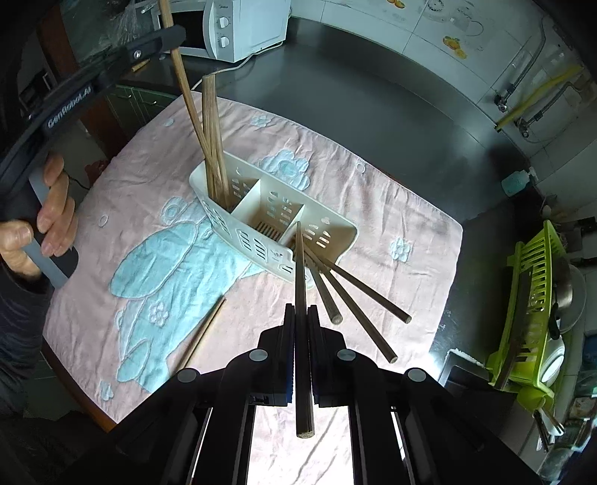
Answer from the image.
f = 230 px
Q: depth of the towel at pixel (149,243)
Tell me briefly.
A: 0.344m.
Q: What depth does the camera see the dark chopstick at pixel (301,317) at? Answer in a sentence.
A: The dark chopstick at pixel (301,317) sits about 0.118m away.
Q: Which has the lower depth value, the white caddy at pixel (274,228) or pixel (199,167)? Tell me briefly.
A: Closer: pixel (199,167)
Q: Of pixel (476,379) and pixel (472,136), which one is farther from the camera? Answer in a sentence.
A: Pixel (472,136) sits farther back.
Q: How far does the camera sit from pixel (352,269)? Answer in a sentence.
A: Its depth is about 0.379m.
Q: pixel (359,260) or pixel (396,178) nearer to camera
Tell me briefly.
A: Pixel (359,260), it seems.
